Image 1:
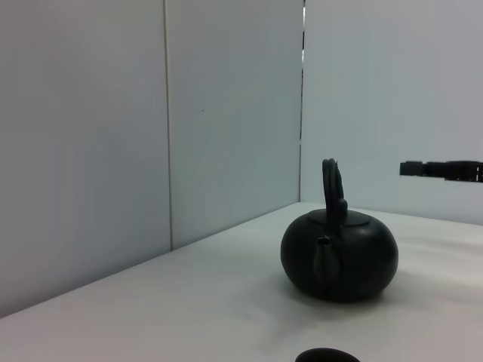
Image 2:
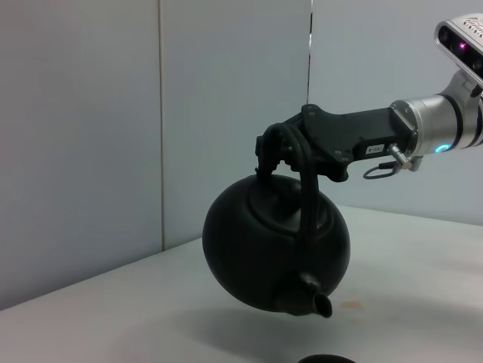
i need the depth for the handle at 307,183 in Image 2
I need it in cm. Approx. 37.6 cm.
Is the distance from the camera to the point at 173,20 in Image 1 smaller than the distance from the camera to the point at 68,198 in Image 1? No.
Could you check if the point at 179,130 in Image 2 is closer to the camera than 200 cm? Yes.
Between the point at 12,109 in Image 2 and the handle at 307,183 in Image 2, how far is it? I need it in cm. Approx. 31.7 cm.
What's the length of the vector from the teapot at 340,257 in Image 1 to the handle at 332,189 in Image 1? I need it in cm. Approx. 7.2 cm.
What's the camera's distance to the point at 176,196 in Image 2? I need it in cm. Approx. 71.9 cm.
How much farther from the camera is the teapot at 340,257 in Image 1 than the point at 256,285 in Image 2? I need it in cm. 9.4 cm.
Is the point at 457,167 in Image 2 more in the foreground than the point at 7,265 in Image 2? No.
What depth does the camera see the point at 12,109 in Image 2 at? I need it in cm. Approx. 50.9 cm.
